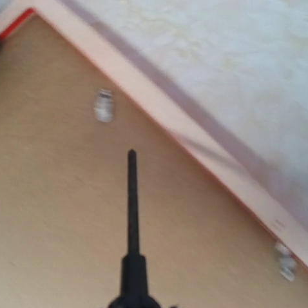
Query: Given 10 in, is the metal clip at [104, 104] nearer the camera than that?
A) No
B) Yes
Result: B) Yes
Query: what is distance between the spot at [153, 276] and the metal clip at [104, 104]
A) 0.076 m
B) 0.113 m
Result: B) 0.113 m
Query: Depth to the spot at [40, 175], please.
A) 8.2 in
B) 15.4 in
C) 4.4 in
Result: A) 8.2 in
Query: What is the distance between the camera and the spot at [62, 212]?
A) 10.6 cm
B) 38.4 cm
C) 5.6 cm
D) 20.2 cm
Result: D) 20.2 cm
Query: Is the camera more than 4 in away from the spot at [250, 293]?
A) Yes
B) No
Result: A) Yes
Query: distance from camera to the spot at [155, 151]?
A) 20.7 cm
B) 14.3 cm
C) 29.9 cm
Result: A) 20.7 cm
